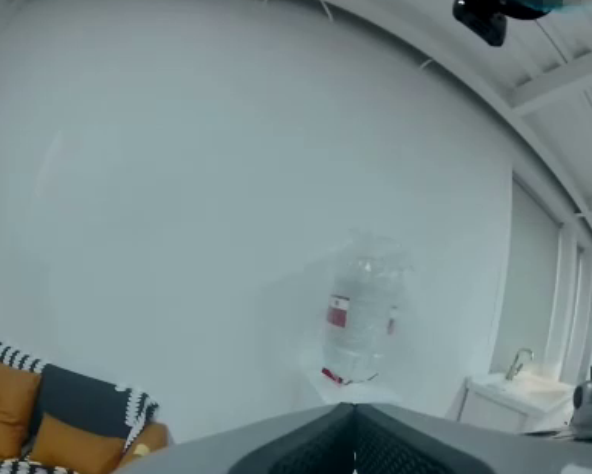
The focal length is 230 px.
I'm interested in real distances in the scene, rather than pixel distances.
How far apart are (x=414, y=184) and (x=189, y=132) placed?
106.0 cm

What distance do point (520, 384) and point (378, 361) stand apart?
4.994ft

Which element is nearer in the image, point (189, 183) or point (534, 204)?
point (189, 183)

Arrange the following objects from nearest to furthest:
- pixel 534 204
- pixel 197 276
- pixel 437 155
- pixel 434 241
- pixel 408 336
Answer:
1. pixel 197 276
2. pixel 408 336
3. pixel 434 241
4. pixel 437 155
5. pixel 534 204

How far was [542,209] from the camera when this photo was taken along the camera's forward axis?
1.756 meters

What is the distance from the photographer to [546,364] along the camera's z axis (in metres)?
1.426

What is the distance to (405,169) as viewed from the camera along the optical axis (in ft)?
3.663

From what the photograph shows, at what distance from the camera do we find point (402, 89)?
1.226m

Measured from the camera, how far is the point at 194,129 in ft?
3.148

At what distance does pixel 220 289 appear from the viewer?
2.831 ft

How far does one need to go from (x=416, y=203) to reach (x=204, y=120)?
104.0 cm

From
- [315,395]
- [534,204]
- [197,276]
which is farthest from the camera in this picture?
[534,204]

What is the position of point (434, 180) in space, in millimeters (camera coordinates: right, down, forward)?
(743, -349, 1152)

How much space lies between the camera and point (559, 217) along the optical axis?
182.1 cm

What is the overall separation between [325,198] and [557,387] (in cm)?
224.2

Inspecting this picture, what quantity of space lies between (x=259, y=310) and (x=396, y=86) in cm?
140.9

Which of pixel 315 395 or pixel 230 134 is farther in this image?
pixel 230 134

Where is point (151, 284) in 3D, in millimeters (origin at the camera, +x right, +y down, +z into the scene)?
(-545, 152, 826)

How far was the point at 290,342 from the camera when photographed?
2.830 feet

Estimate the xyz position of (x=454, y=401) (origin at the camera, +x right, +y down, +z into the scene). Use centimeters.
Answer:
(92.8, 96.9, 94.0)

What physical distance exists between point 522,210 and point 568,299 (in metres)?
1.472

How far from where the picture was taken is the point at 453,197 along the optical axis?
1.165m

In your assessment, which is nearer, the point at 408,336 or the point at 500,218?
the point at 408,336
